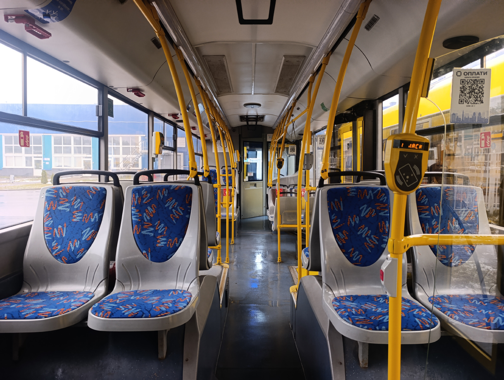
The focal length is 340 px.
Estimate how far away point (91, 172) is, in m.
1.818
